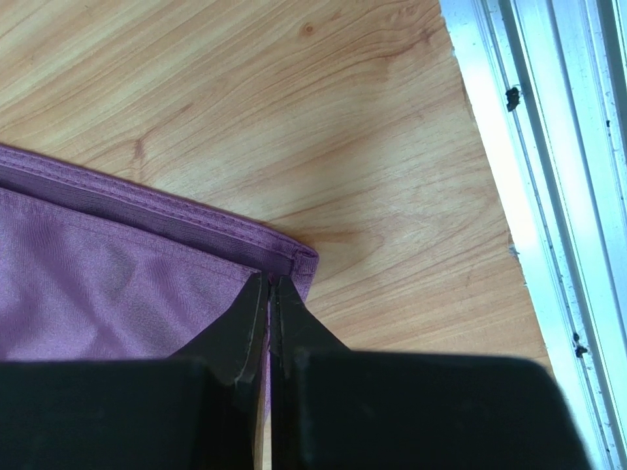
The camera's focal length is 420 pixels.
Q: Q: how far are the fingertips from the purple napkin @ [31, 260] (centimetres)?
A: Around 9.8 cm.
